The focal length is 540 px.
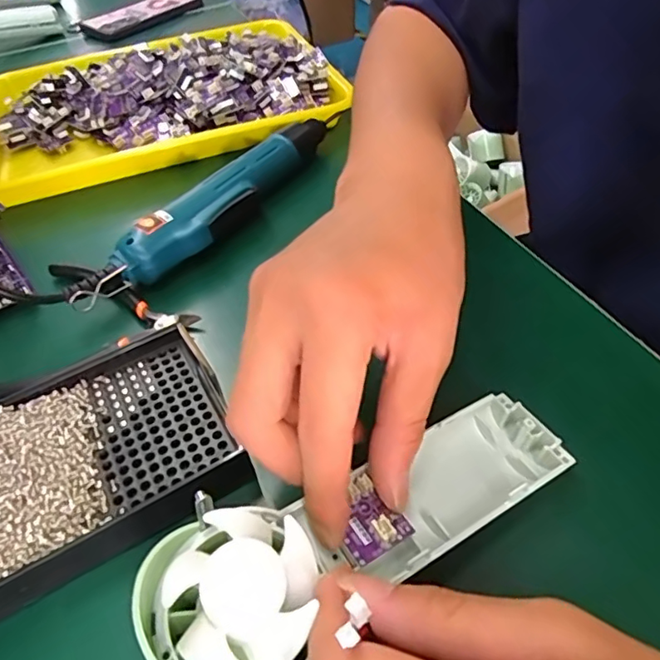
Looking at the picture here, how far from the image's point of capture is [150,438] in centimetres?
25.1

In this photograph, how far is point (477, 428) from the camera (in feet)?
0.834

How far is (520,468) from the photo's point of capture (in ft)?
0.791

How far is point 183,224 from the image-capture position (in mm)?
329

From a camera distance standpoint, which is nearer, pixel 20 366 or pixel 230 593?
pixel 230 593

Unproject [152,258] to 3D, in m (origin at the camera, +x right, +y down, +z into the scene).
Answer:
(-0.108, -0.044, 0.318)

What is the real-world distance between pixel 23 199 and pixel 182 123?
141 mm

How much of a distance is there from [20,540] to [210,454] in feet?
0.262

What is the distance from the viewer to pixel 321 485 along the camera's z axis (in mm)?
191

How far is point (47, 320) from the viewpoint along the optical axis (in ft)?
1.057

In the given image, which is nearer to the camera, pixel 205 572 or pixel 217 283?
pixel 205 572

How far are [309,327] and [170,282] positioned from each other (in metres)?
0.189

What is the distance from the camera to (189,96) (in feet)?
1.470

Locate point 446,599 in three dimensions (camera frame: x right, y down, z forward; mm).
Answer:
(33, 78, 169)

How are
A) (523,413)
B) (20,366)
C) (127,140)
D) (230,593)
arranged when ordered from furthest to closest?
(127,140) → (20,366) → (523,413) → (230,593)

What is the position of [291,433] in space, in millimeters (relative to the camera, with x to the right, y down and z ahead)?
(-14, 36, 196)

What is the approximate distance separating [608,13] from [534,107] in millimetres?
66

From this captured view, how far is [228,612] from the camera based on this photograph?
17.0 centimetres

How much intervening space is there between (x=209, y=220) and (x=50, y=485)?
0.176 m

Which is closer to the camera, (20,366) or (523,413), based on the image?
(523,413)

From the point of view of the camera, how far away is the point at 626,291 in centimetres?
33.2

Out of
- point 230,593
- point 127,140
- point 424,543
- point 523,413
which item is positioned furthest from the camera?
point 127,140

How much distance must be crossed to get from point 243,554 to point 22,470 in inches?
4.67
